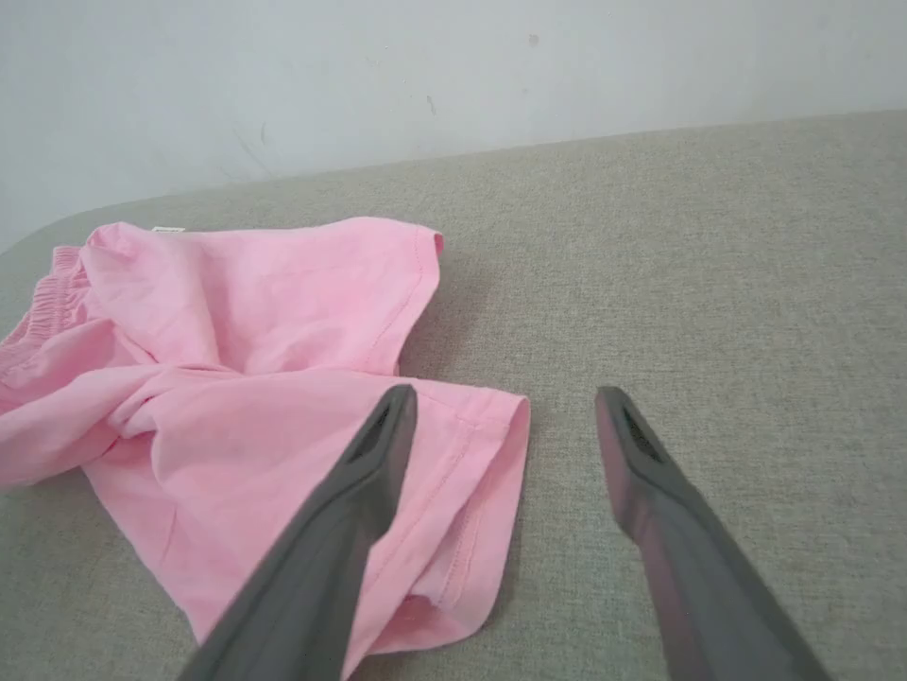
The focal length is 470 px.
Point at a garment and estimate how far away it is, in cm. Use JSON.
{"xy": [189, 375], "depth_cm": 19.7}
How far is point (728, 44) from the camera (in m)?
0.44
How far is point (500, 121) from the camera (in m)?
0.53
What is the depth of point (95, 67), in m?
0.54
